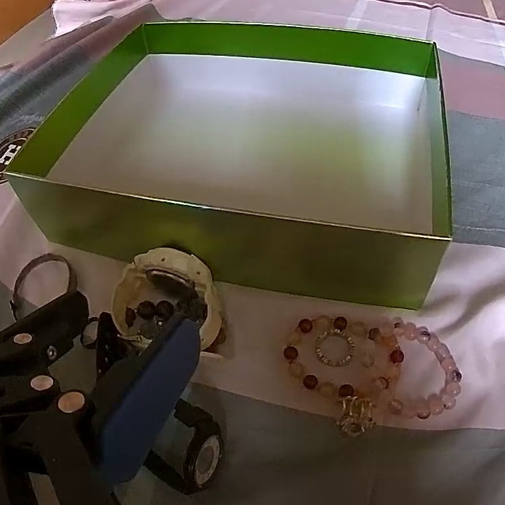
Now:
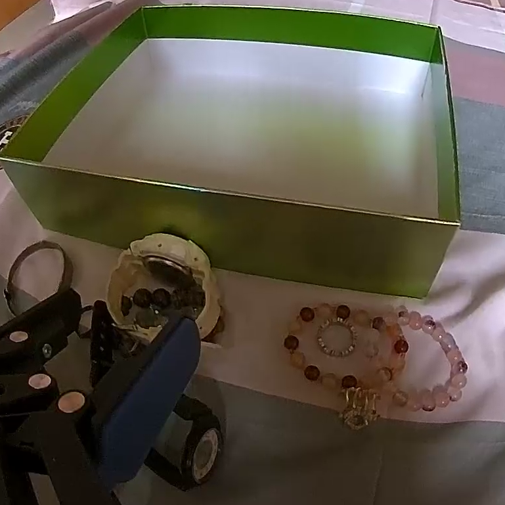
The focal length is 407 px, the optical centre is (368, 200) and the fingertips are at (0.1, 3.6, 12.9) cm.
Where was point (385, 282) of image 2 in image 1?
[380, 295]
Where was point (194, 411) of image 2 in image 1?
[196, 418]
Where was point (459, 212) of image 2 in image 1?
[451, 227]
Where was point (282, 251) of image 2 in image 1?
[281, 265]
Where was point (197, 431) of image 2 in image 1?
[199, 437]
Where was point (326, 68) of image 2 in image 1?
[324, 84]
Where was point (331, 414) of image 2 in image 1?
[329, 421]
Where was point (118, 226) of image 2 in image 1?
[122, 240]
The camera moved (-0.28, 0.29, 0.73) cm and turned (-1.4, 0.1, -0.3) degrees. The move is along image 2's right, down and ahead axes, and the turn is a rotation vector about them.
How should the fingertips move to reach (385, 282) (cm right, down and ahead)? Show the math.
In image 1: (380, 295)
Lens distortion: small
Without the rotation = (380, 295) rotated by (1.4, -0.1, 0.3) degrees = (379, 285)
Shift in x = 379 - 385 = -6 px, too small to triangulate
Depth ≈ 21.7 cm
Right of the camera = (x - centre x) * depth / focal length = (385 - 368) * 21.7 / 407 = 0.9 cm
Down from the camera = (y - centre y) * depth / focal length = (282 - 200) * 21.7 / 407 = 4.4 cm
Offset = (right, down, depth) - fingertips = (0.9, 4.4, 21.7) - (0.1, 3.6, 12.9) = (0.8, 0.8, 8.8) cm
Is that point where the fingertips would close? no
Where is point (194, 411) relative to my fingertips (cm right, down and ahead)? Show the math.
In image 1: (196, 418)
Lens distortion: too large to triangulate
Depth ≈ 16.3 cm
Right of the camera ≈ -8.3 cm
Down from the camera ≈ 10.1 cm
Offset = (right, down, depth) - fingertips = (-8.3, 10.1, 16.3) - (0.1, 3.6, 12.9) = (-8.4, 6.5, 3.4) cm
Is that point where the fingertips would close? no
